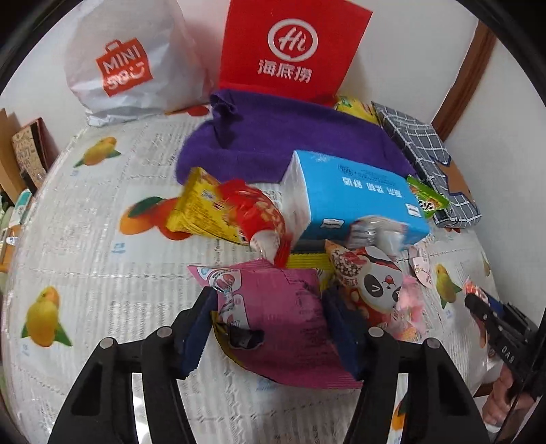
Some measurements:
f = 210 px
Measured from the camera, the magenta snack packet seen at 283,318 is 10.1 cm away.
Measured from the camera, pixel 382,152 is 34.0 cm away.
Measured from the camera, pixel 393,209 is 17.8 cm away.
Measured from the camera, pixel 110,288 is 14.0 cm away.
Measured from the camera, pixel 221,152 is 20.0 cm away.
